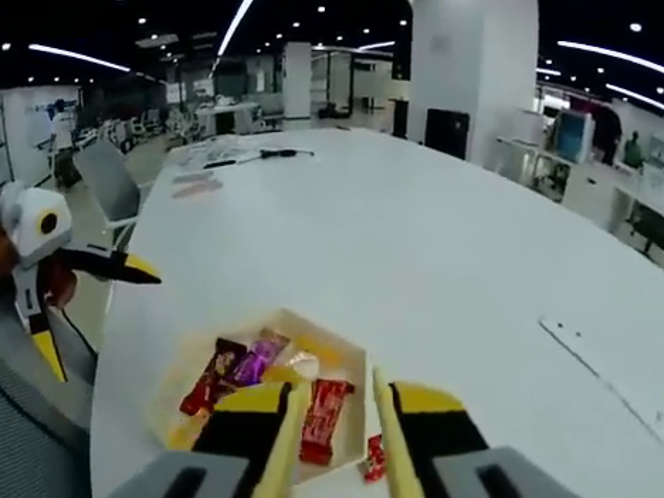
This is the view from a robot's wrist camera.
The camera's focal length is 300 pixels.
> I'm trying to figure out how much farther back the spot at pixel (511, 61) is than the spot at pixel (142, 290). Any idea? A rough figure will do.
172cm
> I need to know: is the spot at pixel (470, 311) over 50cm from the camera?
no
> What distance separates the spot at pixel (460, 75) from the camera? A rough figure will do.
230cm
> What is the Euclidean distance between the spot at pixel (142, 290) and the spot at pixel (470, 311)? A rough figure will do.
49cm
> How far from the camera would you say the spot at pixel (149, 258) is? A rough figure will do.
48cm
